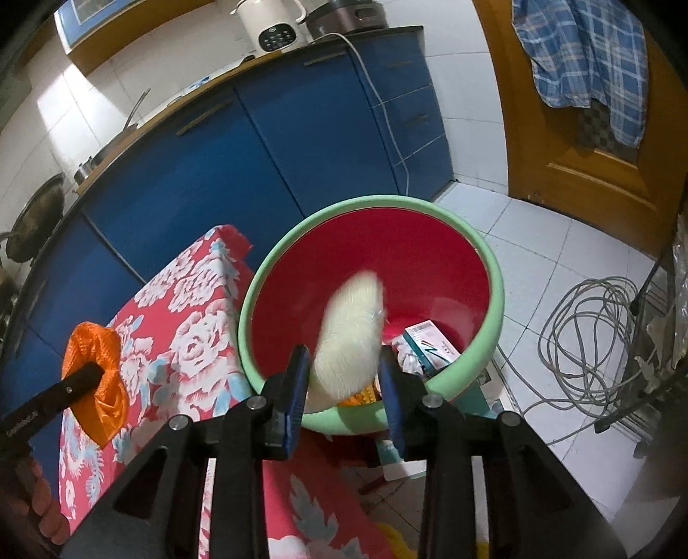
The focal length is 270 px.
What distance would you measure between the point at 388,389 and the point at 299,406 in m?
0.034

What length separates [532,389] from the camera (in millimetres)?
502

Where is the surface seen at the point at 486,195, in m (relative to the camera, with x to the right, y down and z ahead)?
(0.650, -0.405, 1.020)

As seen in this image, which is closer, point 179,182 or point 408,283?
point 408,283

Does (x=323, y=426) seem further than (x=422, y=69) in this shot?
No

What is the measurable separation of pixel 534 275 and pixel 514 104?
24.02 inches

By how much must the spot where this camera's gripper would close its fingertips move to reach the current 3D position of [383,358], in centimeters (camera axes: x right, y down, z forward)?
(1.7, -0.5, -1.9)

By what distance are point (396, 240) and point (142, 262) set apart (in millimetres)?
596

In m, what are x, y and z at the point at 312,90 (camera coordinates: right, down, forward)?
(-0.082, -0.541, 0.586)

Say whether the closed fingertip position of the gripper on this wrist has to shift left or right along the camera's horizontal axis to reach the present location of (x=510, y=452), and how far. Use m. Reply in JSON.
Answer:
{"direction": "right", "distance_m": 0.045}

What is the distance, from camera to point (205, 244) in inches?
15.10

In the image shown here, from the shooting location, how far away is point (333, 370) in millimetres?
113

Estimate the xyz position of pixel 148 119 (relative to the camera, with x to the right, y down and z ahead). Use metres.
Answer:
(-0.753, -0.645, 0.667)

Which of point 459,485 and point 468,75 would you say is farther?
point 468,75

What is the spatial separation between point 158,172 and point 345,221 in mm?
487

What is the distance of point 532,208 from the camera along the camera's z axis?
86.3cm

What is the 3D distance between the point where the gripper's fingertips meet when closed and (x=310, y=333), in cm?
23.2

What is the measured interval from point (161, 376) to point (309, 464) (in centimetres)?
17.5

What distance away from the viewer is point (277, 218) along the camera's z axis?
0.710 m

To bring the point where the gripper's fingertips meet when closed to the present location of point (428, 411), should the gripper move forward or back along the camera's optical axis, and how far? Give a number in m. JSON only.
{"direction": "back", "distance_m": 0.056}

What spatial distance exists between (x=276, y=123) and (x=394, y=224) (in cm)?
50.5

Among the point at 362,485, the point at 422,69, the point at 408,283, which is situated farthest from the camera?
the point at 422,69

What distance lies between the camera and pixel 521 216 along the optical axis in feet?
2.838

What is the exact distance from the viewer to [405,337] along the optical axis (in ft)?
1.308

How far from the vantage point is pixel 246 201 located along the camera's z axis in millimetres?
632

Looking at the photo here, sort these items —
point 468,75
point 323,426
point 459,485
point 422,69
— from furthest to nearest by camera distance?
point 422,69, point 468,75, point 323,426, point 459,485

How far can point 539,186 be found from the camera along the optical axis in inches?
30.66
